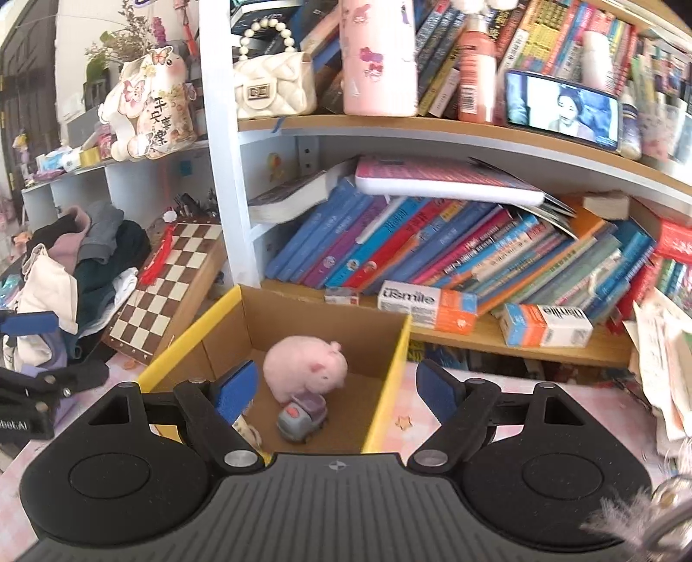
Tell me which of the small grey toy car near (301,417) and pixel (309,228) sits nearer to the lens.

the small grey toy car near (301,417)

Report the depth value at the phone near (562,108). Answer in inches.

10.0 in

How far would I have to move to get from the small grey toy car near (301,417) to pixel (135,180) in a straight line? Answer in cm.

68.8 cm

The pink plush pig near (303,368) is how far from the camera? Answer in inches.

14.4 in

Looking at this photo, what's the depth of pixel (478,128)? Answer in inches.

11.7 in

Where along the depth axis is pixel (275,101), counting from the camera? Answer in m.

0.352 m

